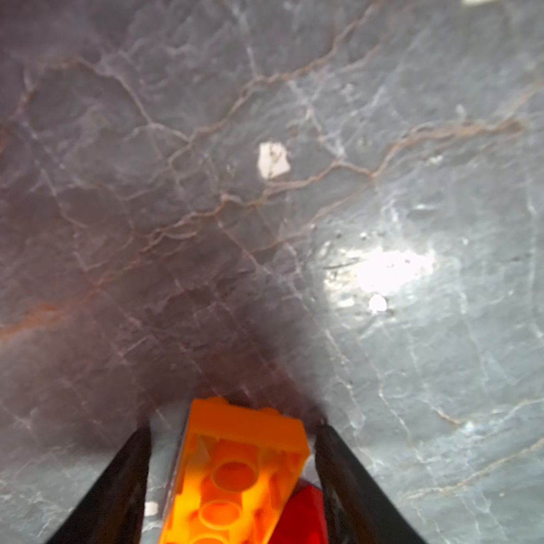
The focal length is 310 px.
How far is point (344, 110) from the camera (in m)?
0.06
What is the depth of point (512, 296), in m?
0.08
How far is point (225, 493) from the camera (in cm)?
8.6
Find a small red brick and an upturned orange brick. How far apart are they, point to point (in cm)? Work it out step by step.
Small red brick: pixel (303, 516), depth ≈ 10.2 cm
Upturned orange brick: pixel (239, 470), depth ≈ 8.4 cm
Offset in the image plane ≈ 3.4 cm
Depth offset = 10.2 - 8.4 = 1.8 cm
Distance = √(offset in the image plane² + depth offset²) = √(3.4² + 1.8²) = 3.8 cm
